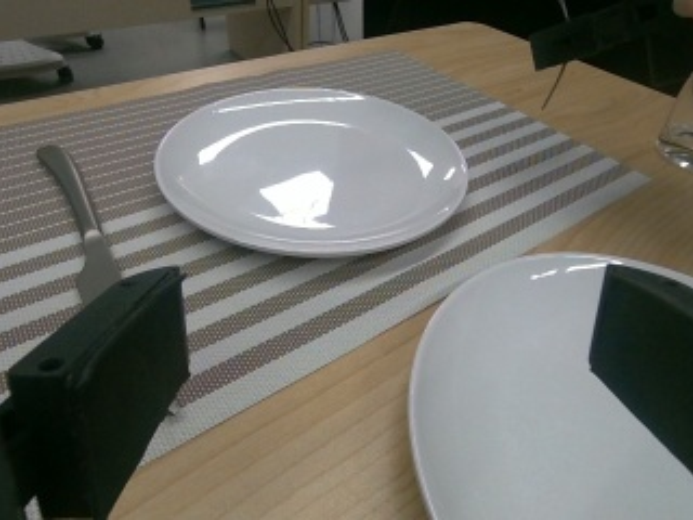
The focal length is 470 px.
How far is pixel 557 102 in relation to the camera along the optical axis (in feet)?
1.460

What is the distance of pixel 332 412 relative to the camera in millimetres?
194

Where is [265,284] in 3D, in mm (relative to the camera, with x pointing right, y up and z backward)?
(-42, -13, -243)

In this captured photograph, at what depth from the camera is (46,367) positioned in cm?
6.1

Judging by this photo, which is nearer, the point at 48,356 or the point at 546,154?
the point at 48,356

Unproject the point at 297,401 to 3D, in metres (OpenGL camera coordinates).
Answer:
(-0.020, -0.059, -0.196)

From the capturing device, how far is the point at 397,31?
4.690 feet

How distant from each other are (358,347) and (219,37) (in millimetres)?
2272

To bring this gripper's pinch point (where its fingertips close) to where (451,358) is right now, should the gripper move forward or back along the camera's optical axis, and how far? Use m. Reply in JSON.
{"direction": "forward", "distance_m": 0.085}

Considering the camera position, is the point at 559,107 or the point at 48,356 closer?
the point at 48,356

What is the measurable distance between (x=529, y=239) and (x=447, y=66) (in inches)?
11.10

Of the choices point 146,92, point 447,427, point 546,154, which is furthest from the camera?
point 146,92

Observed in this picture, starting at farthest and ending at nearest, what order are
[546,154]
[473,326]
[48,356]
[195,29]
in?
[195,29] > [546,154] > [473,326] > [48,356]

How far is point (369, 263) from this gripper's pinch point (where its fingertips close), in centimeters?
14.8

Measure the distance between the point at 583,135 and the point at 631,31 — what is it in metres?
0.155

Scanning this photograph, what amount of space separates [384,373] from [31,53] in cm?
191.4

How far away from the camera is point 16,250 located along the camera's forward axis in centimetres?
24.7

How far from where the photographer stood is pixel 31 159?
310 millimetres

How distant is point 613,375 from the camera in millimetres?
92

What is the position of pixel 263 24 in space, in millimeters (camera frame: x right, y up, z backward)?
(-307, 863, -1714)

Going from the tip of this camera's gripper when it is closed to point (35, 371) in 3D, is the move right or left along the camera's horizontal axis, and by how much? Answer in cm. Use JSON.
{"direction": "left", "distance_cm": 4.8}

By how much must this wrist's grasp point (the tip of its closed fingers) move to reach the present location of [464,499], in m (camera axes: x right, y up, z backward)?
(0.032, -0.075, -0.047)

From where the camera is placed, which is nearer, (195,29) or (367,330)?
(367,330)

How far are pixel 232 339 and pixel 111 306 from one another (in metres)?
0.144

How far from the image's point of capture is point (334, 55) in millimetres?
492

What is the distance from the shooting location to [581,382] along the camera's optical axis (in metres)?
0.213

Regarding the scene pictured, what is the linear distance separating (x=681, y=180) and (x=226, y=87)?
37.6cm
